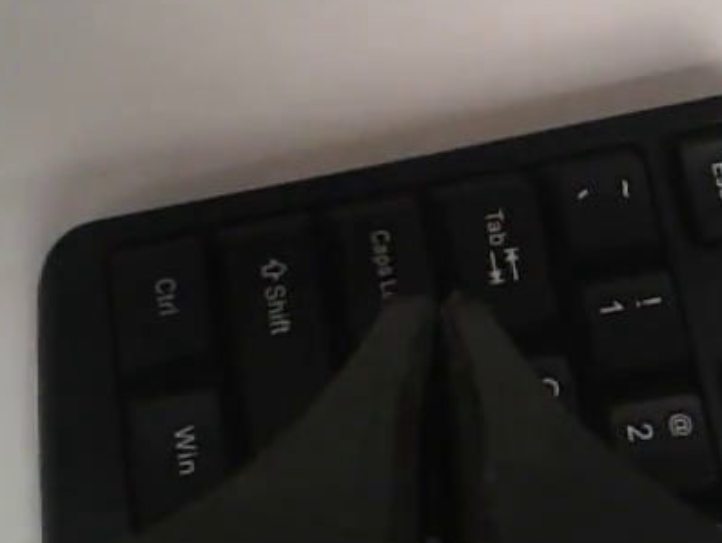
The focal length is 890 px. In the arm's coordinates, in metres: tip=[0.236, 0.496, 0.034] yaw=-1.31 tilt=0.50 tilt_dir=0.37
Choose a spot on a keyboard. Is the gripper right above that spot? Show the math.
Keyboard: pixel (666, 255)
Where the gripper would land: (442, 373)
Error right in the picture ≈ 0.037 m
Error up in the picture ≈ 0.021 m
Picture right, in the arm's axes = (cos(yaw), sin(yaw)) = (cos(-1.31), sin(-1.31)) = (0.258, -0.966)
Picture up, in the arm's axes = (-sin(yaw), cos(yaw)) = (0.966, 0.258)
Move = error right · picture right + error up · picture up = 0.037 · (0.258, -0.966) + 0.021 · (0.966, 0.258) = (0.030, -0.030) m
Target = tip + move = (0.236, 0.496) + (0.030, -0.030) = (0.266, 0.466) m
Length of the move = √(0.030² + (-0.030)²) = 0.042 m
Lined up (within 0.02 m)? 0.042 ≥ 0.02, so no
